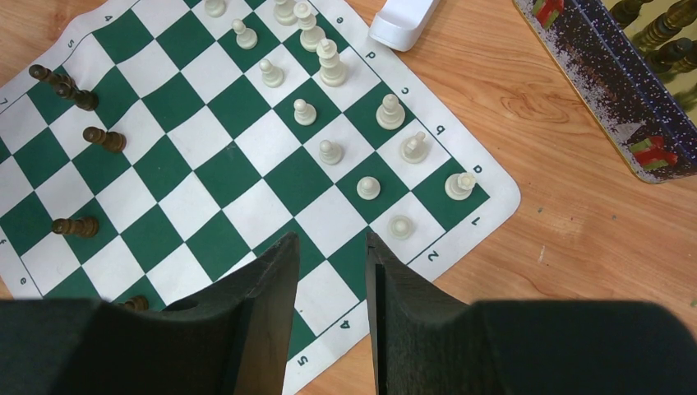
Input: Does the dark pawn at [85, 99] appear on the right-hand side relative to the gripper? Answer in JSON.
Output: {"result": false}
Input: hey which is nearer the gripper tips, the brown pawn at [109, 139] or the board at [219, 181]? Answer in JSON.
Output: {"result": "board"}
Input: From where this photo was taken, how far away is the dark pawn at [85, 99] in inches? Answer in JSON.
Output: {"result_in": 10.6}
